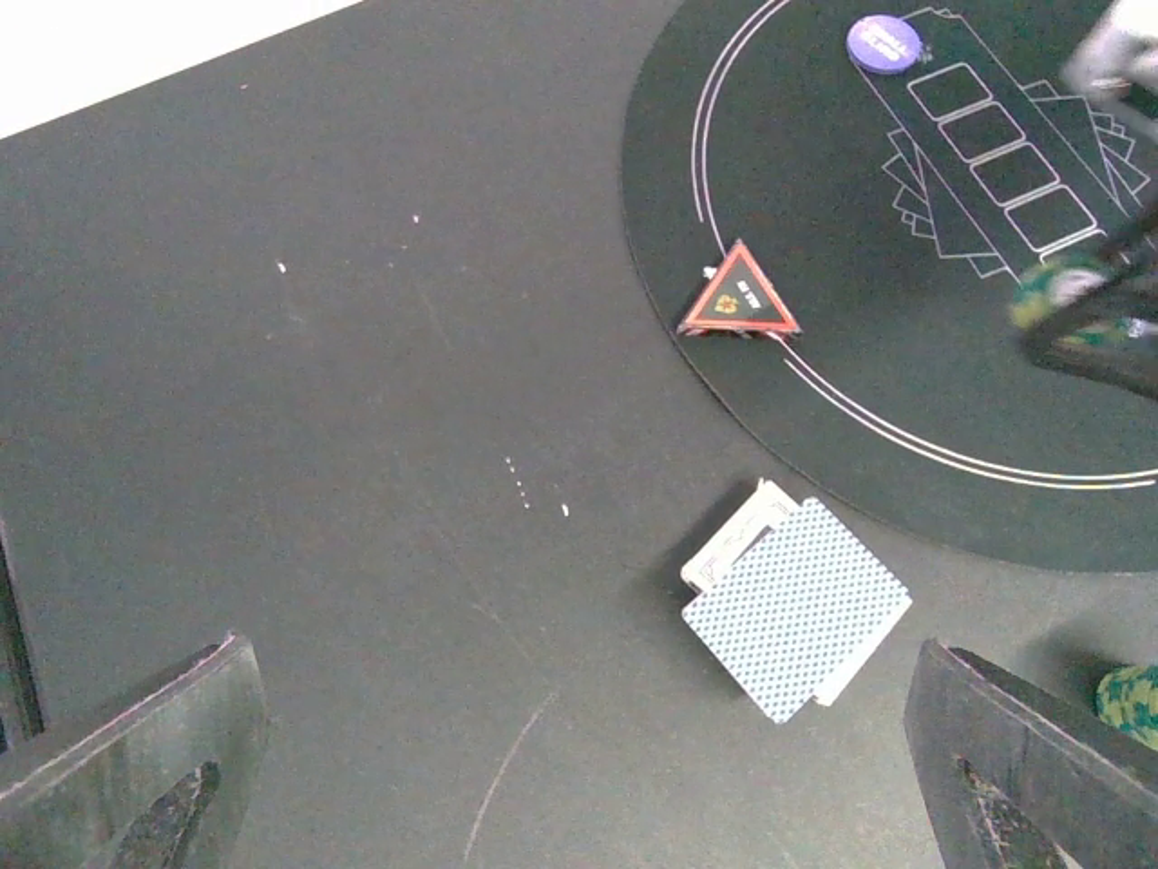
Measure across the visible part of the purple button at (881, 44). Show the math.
True span ≈ 4.9 cm
Endpoints: (847, 44), (921, 44)
Span in pixels = 921 - 847 = 74 px
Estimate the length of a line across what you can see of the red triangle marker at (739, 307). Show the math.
True span ≈ 4.9 cm
Endpoints: (708, 286), (781, 336)
Span in pixels = sqrt((781 - 708)^2 + (336 - 286)^2) = 88 px
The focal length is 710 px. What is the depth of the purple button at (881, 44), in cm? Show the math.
Distance = focal length * true span / span in pixels = 710 * 4.9 / 74 = 47.0 cm
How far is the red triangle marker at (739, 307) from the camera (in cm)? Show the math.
Distance = focal length * true span / span in pixels = 710 * 4.9 / 88 = 39.5 cm
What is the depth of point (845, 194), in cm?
43.1
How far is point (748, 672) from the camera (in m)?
0.313
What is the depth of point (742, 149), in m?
0.442
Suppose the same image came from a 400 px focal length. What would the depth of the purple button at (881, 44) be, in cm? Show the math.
Distance = focal length * true span / span in pixels = 400 * 4.9 / 74 = 26.5 cm
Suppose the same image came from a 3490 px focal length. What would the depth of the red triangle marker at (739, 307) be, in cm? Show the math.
Distance = focal length * true span / span in pixels = 3490 * 4.9 / 88 = 194.3 cm
